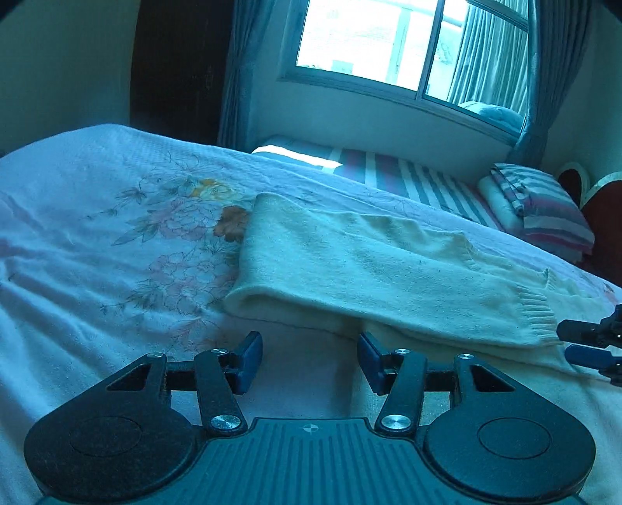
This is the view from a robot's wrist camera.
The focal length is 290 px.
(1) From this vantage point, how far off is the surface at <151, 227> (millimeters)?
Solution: ~222mm
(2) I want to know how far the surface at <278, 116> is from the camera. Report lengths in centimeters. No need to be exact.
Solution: ~167cm
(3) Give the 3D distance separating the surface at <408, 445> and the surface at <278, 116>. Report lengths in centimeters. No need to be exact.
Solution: ~192cm
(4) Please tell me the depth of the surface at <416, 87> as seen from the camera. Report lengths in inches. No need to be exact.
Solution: ~58in
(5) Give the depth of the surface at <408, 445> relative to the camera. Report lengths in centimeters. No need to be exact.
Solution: ~5cm
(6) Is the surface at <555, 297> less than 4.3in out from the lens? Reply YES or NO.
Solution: NO
